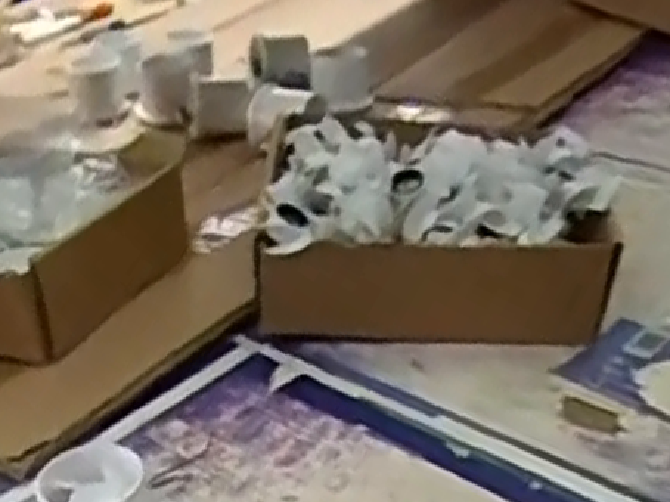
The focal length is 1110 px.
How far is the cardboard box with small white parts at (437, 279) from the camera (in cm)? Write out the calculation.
Edges: (256, 298), (615, 277)
Physical size ≈ 23.3 cm
Size in pixels = √((615 − 256)² + (298 − 277)²) = 360 px
Depth = focal length × physical size ÷ size in pixels = 1110 × 23.3 ÷ 360 = 71.8 cm
